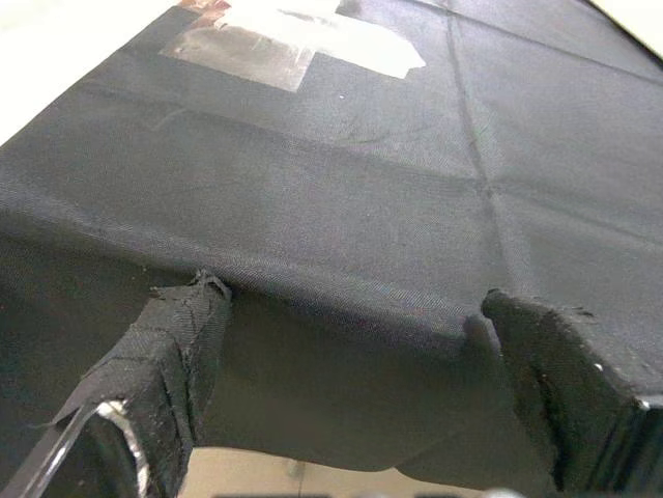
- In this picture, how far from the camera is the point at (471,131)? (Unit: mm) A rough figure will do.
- Somewhere near 217 mm.
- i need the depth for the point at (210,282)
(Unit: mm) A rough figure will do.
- About 96 mm.
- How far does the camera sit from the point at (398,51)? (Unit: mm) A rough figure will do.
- Its depth is about 259 mm.
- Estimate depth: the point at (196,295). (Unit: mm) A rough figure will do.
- It's 84 mm away.
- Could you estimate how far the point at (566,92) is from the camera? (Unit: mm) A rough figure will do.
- 284 mm.
